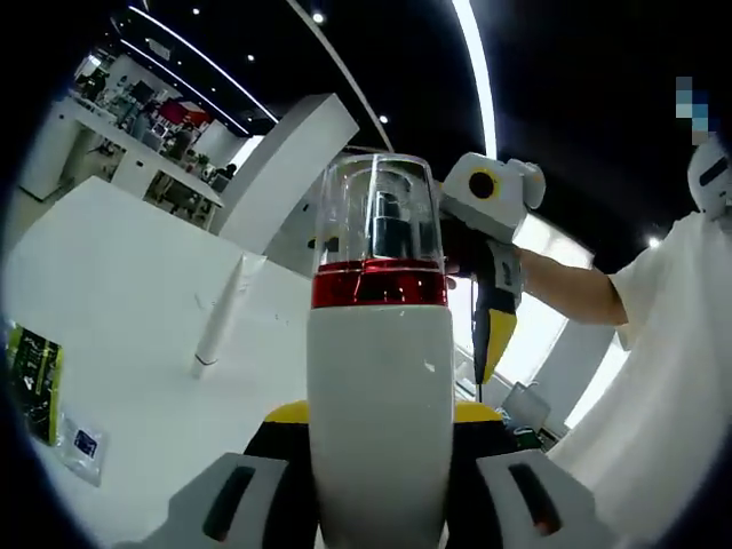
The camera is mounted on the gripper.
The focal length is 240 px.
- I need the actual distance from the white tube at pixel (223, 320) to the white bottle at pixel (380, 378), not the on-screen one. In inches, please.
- Approximately 10.2 in.
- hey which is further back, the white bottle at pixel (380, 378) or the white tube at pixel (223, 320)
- I'd go with the white tube.
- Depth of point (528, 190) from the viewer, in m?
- Close to 0.168 m.
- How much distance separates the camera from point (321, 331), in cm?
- 6.9 cm from the camera.
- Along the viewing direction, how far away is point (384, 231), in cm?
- Estimated at 7.2 cm.
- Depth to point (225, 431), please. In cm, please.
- I'd estimate 20.3 cm.
